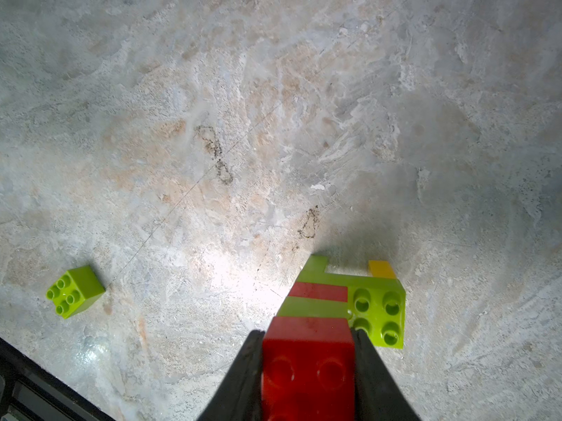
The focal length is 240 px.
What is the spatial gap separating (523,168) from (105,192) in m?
0.355

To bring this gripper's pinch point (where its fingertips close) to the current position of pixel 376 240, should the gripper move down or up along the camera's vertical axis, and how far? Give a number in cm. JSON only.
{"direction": "up", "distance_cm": 2.7}

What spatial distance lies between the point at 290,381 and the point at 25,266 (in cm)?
33.9

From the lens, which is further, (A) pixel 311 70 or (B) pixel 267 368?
(A) pixel 311 70

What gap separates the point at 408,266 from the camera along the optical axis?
0.583 ft

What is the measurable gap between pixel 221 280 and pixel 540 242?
25.3 centimetres

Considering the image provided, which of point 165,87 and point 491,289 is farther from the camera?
point 165,87

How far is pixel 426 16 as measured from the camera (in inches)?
6.44

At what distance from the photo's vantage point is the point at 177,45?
21.5 cm

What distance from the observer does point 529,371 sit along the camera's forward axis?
161 millimetres

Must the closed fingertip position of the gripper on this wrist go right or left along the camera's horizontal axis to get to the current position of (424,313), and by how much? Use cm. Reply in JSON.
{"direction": "right", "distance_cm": 10.3}

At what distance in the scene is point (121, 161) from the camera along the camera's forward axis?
0.783 ft

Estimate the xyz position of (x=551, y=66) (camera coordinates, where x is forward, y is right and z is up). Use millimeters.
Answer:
(146, 190, 95)

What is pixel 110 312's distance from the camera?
25.5cm

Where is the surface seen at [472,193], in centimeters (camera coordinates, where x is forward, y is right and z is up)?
(16.3, 14.4, 1.2)

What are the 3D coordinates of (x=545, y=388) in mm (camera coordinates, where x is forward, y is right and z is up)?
(160, 199, -126)

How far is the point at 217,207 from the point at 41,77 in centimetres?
21.7

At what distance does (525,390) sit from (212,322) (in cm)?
25.7

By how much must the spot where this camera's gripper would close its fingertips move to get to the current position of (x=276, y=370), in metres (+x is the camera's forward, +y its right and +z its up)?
(-0.020, -0.011, 0.003)

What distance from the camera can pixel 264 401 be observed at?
0.073m

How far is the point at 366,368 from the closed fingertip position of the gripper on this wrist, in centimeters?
3.0

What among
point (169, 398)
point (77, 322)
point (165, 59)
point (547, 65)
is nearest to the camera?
point (547, 65)

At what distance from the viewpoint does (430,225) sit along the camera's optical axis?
0.172 meters

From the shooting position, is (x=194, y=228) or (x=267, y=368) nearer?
(x=267, y=368)

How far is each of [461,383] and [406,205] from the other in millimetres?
137

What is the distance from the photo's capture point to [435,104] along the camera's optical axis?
166 millimetres

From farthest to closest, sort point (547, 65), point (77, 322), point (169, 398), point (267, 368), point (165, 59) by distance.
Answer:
point (77, 322) → point (169, 398) → point (165, 59) → point (547, 65) → point (267, 368)
